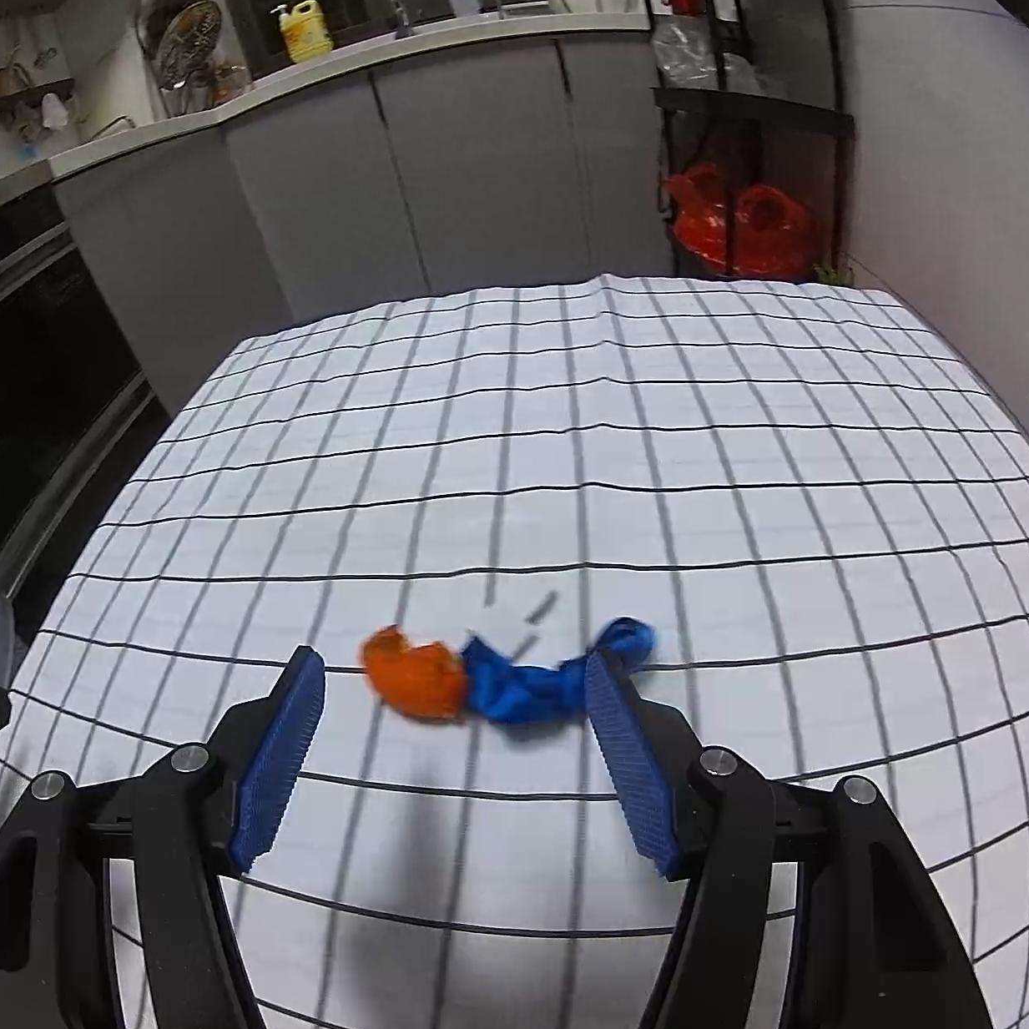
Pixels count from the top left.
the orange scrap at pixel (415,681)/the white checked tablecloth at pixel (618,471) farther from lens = white checked tablecloth
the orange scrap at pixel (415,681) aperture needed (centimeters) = 2.7
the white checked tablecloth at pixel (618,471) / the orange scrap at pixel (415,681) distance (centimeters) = 14.4
